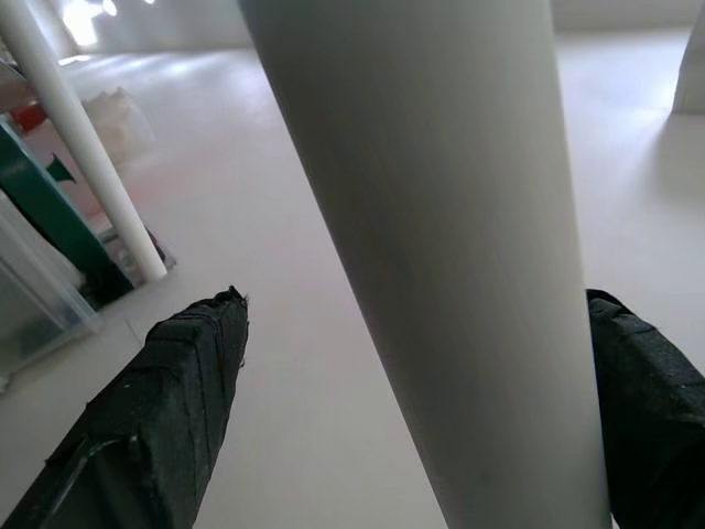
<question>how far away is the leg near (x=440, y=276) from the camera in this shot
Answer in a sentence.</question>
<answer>I'd estimate 5.9 cm.</answer>
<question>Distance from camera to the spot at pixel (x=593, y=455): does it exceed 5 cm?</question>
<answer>Yes</answer>
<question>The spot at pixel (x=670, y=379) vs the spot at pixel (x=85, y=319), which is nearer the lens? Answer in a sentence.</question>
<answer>The spot at pixel (x=670, y=379) is nearer.</answer>
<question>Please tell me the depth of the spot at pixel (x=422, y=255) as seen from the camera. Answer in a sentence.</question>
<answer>I'd say 5.9 cm.</answer>
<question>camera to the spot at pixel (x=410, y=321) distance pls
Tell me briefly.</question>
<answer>6.3 cm, roughly.</answer>
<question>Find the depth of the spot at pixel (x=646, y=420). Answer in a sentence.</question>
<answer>It's roughly 6.3 cm from the lens.</answer>
